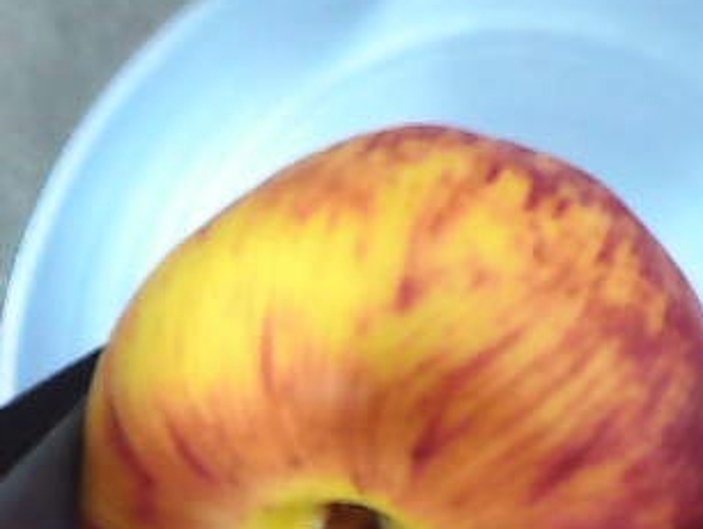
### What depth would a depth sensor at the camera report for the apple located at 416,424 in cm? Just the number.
8.7

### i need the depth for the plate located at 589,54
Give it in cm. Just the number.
20.9

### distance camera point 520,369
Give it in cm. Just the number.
8.6

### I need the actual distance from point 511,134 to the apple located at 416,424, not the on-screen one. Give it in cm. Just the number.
13.6

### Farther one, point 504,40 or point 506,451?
point 504,40

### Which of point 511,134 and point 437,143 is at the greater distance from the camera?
point 511,134

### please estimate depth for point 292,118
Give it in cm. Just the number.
20.5

